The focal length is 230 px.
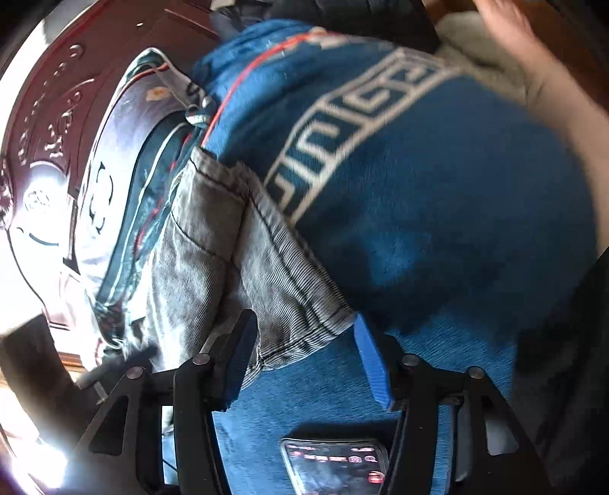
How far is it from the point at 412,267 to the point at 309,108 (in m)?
0.142

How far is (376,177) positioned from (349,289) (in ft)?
0.208

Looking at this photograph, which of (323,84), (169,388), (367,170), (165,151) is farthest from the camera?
(165,151)

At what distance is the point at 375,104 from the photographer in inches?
5.14

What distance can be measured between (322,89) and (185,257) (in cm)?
17.7

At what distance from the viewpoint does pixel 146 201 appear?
34.8cm

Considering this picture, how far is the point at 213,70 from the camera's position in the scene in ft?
0.993

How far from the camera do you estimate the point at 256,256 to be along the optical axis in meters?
0.162

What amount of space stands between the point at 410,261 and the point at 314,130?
4.40 inches

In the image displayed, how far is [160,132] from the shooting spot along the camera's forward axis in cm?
29.3

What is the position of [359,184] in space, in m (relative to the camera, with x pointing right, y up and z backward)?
(0.032, 0.039, -0.125)

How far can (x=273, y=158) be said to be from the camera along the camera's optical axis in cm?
17.8

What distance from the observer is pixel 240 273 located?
0.570 ft

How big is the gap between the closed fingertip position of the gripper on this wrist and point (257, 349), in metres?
0.035

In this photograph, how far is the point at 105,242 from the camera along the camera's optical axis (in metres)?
0.424

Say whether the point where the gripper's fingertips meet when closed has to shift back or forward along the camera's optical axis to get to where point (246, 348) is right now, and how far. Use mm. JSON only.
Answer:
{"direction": "back", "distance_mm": 31}

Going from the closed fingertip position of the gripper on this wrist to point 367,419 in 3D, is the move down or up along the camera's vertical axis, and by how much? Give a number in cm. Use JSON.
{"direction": "down", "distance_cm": 5.1}

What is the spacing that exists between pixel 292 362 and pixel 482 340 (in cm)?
10.8

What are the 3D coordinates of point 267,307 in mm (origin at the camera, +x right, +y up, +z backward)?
(-22, -33, -142)

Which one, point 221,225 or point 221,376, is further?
point 221,225

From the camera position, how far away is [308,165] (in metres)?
0.150

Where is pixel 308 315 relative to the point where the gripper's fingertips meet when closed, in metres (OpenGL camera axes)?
(0.002, 0.005, 0.012)

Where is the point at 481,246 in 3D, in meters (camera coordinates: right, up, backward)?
(0.082, 0.003, -0.084)

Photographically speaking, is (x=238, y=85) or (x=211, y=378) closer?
(x=211, y=378)

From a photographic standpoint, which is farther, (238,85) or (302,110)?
(238,85)

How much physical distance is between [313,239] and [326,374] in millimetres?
80

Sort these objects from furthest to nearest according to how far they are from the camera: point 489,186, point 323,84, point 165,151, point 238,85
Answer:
point 165,151 → point 238,85 → point 323,84 → point 489,186
